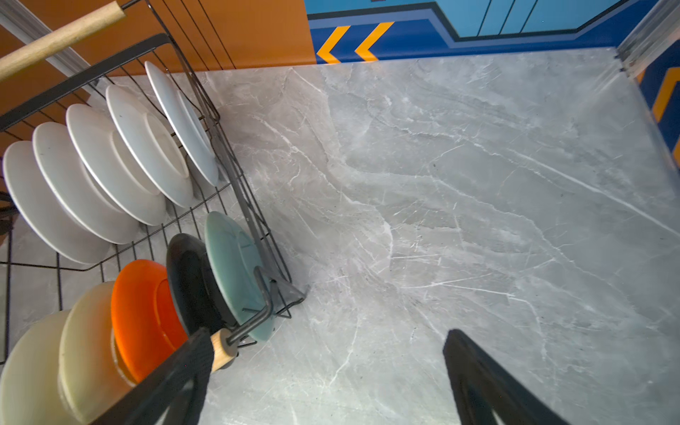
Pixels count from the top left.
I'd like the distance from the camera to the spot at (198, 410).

Its depth is about 3.3 inches.

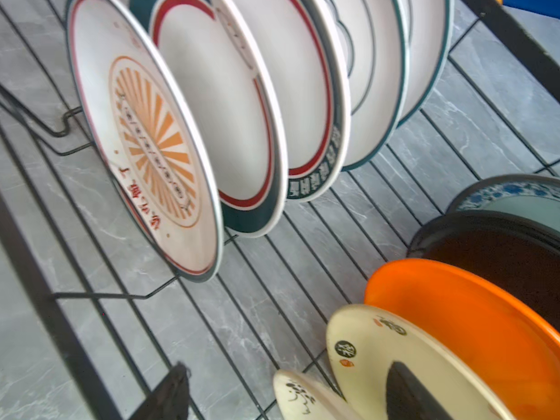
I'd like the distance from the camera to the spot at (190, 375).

Its depth is about 9.8 inches.

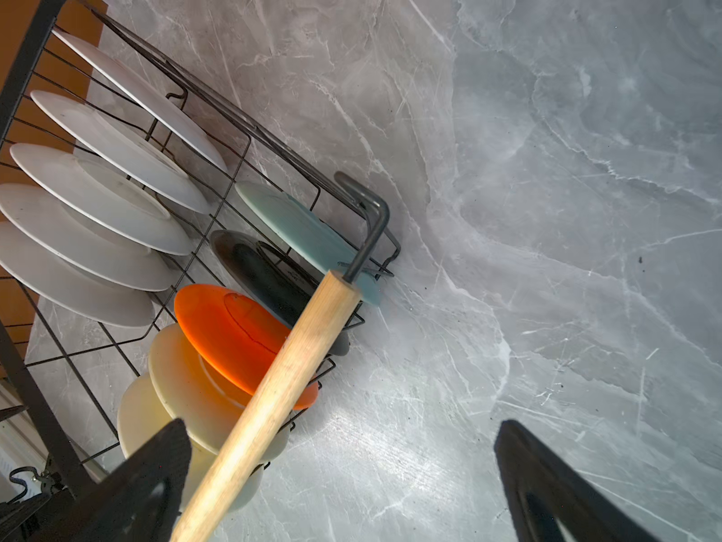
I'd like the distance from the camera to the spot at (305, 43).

Its depth is about 14.4 inches.

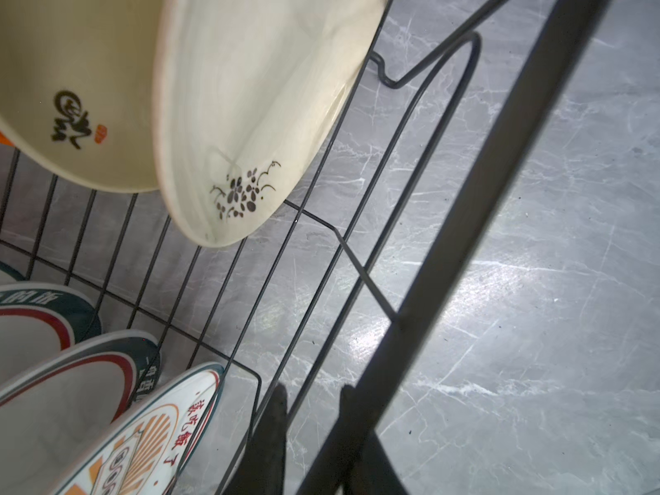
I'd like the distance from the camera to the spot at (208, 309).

Its depth is about 8.6 inches.

